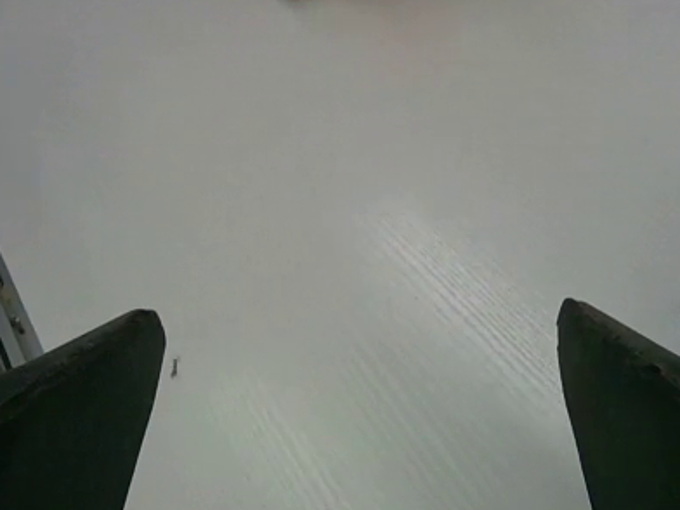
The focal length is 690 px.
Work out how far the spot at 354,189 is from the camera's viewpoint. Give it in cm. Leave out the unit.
41.3
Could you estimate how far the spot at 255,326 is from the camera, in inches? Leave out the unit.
15.8
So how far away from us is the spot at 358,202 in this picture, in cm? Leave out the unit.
40.8
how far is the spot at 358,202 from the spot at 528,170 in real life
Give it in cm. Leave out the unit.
10.1
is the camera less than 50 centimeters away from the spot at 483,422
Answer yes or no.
yes
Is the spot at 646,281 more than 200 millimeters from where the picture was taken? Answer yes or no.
yes
